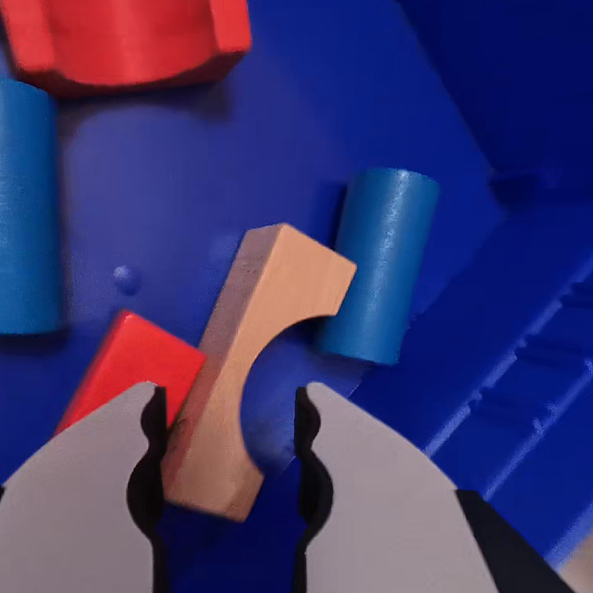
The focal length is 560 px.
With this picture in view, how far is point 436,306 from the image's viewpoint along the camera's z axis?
9.18 inches

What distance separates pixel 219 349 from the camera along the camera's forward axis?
0.17 m

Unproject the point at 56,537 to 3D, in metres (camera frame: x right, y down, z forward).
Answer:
(-0.036, 0.036, 0.074)

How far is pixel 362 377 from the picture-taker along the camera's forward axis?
0.23 m

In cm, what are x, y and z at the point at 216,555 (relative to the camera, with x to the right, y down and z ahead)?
(-2.9, 9.7, 19.0)

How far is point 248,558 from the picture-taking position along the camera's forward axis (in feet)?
0.59

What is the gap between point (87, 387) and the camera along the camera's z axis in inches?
6.34

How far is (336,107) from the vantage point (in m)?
0.21

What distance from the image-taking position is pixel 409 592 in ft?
0.23

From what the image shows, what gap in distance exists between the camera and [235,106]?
19.7cm

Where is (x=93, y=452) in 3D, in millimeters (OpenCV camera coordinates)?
(-37, 28, 94)

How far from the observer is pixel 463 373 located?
0.19m
